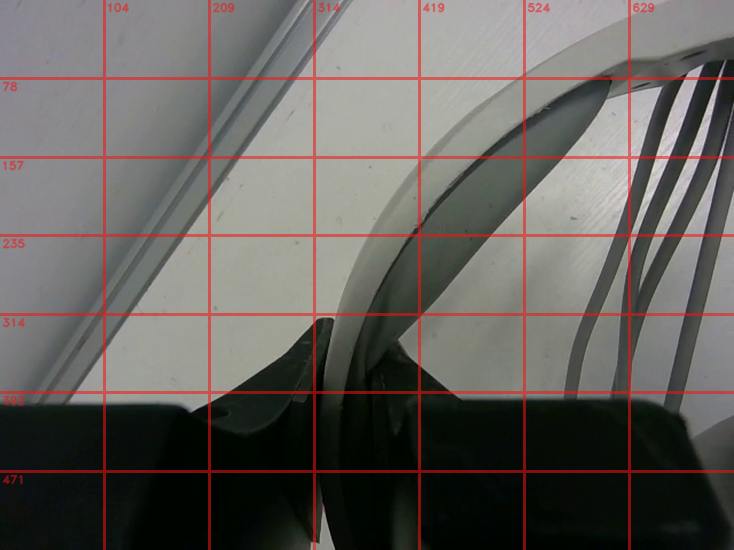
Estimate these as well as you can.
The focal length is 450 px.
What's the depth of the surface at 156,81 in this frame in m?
0.383 meters
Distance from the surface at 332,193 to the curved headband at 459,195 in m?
0.298 meters
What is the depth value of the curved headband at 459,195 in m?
0.088 meters
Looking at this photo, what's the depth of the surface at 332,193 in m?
0.376 meters
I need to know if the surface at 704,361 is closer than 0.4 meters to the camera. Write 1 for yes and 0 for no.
1
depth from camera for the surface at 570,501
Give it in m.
0.029 meters
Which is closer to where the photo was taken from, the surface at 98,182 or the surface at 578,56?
the surface at 578,56
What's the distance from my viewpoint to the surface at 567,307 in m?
0.316 meters
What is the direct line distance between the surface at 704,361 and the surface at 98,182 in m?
0.508 meters
